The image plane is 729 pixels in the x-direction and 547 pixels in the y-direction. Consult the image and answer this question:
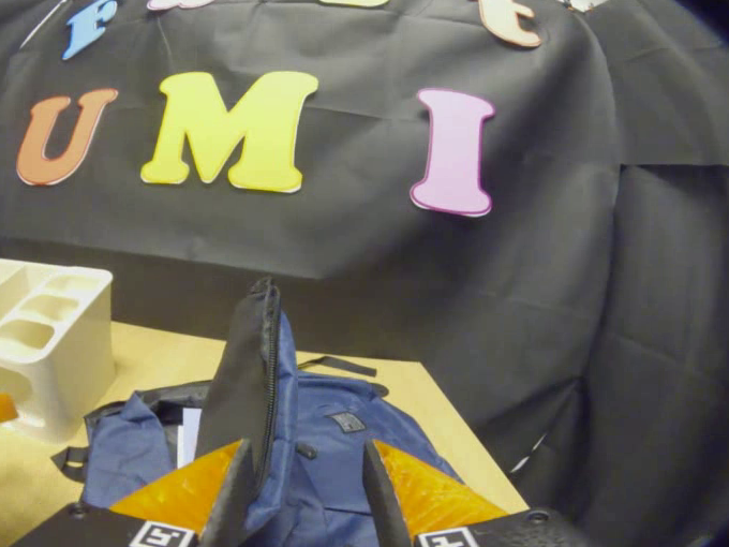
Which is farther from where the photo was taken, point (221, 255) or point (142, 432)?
point (221, 255)

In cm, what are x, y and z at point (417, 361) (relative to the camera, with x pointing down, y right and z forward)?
(21.9, 12.4, 76.5)

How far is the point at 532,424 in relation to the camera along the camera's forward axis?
0.73 m

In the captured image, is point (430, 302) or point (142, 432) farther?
point (430, 302)

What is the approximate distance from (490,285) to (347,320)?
12.24 inches

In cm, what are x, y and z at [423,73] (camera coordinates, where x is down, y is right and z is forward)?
(-49.3, 14.6, 64.2)

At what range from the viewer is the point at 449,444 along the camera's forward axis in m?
0.47

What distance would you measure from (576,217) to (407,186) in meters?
0.37

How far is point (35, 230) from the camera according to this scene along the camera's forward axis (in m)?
0.59

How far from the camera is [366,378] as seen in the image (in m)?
0.67

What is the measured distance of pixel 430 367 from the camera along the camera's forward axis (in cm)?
76.1

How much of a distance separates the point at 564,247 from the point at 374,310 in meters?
0.44

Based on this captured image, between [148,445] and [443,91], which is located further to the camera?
[443,91]

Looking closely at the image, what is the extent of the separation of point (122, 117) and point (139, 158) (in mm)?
149

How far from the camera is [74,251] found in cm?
61.5

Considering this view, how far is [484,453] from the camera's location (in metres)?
0.45

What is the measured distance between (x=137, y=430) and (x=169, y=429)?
42mm

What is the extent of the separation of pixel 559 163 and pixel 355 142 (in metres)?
0.43

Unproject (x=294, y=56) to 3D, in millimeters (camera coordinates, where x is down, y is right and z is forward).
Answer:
(-549, -123, 624)

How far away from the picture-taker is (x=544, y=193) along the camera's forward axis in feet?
2.17

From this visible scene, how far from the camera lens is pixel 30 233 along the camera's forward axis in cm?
58.4
